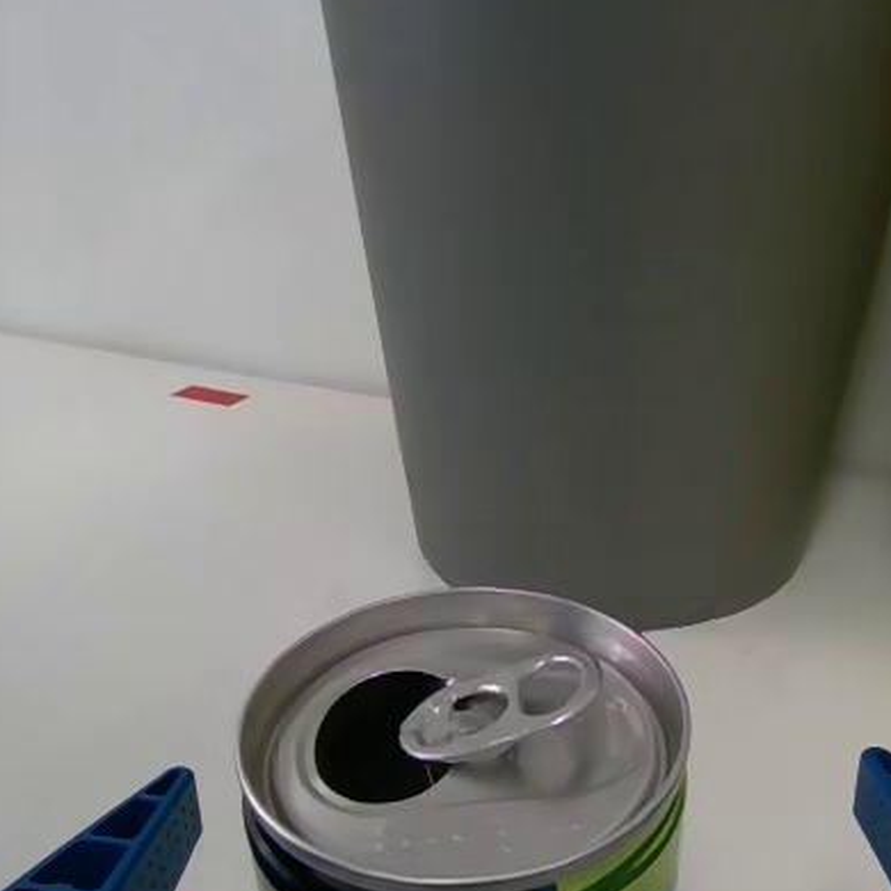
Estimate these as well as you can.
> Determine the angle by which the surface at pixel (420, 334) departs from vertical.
7 deg
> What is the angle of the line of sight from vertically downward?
68 deg
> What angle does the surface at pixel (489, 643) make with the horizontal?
5 deg
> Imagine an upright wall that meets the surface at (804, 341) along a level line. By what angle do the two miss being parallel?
6 deg
